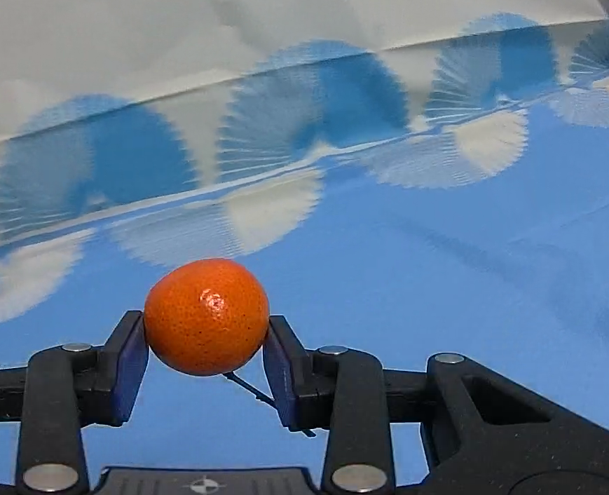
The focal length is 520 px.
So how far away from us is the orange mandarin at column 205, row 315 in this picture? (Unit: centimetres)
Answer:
12.5 cm
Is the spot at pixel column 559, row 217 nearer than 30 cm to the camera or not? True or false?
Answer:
false
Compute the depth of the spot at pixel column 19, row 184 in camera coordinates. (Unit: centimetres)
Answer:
58.5 cm
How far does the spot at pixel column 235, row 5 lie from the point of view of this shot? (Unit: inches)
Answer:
23.0 in
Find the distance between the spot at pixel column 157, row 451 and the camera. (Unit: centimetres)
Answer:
35.5 cm
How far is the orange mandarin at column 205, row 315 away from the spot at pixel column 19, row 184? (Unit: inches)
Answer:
22.6 in
